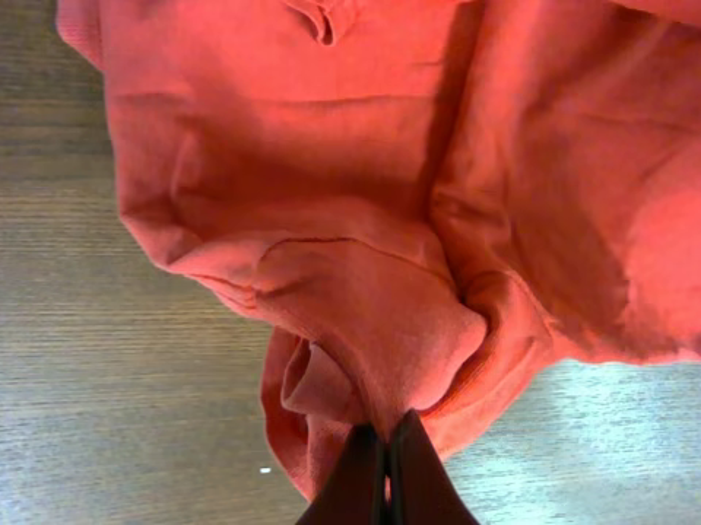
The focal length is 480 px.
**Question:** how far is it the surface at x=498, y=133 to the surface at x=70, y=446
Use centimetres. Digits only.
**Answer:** 24.5

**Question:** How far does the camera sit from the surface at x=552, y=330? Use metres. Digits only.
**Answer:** 0.235

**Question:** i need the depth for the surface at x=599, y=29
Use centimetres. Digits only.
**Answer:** 21.4

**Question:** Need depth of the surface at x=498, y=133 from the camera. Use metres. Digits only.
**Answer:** 0.219

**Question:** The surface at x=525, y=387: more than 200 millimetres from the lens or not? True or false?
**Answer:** True

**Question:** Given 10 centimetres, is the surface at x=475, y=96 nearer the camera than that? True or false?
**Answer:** False

